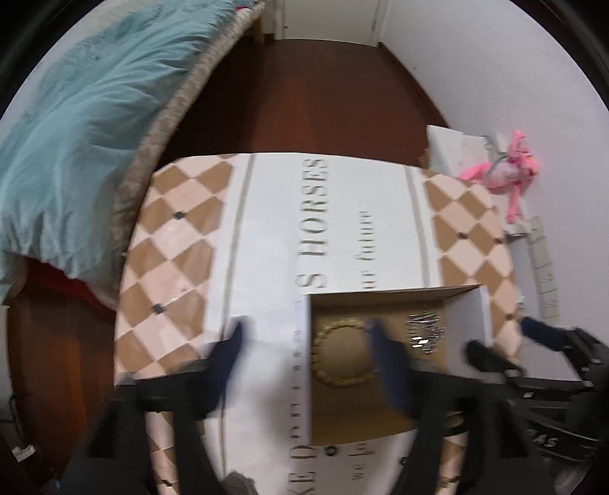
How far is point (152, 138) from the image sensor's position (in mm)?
334

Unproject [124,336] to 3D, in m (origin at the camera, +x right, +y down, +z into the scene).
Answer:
(-0.222, 0.094, 0.210)

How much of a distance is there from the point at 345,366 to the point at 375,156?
36.26 inches

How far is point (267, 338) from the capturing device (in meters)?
0.23

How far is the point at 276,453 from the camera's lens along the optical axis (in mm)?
182

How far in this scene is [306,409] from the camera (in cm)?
14.3

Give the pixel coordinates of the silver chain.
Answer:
(424, 331)

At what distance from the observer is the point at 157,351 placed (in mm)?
209

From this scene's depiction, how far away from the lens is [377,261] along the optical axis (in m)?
0.26

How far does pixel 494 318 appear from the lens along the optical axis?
0.24 meters

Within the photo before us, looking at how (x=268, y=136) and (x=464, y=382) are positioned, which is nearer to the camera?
(x=464, y=382)

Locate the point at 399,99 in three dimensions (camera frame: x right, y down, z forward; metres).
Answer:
(0.572, -0.974, 1.103)

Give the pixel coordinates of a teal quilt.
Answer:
[76,125]

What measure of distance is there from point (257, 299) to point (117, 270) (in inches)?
9.70

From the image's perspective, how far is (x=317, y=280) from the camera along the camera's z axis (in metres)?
0.25

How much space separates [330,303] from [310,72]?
5.045 ft

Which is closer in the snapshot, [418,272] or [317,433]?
[317,433]

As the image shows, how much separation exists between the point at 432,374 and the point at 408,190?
11.05 inches

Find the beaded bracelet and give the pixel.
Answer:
(345, 352)

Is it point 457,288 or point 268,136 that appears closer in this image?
point 457,288
